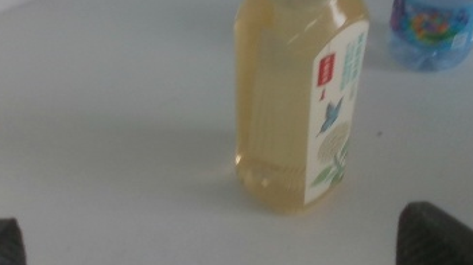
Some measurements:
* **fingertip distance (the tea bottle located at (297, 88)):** 20.9 cm
